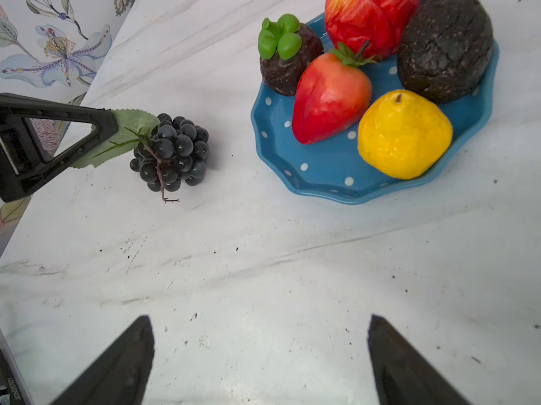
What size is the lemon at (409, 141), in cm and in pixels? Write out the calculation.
Actual size ≈ 5.4 cm
Edges: (372, 104), (432, 164)
Apparent size = √((432 − 372)² + (164 − 104)²) = 85 px
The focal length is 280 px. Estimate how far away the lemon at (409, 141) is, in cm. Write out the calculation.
Depth = focal length × actual size / apparent size = 280 × 5.4 / 85 = 17.8 cm
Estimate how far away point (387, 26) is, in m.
0.209
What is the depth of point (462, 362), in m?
0.164
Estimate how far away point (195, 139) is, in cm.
29.4
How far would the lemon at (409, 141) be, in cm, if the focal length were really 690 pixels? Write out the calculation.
Depth = focal length × actual size / apparent size = 690 × 5.4 / 85 = 43.8 cm
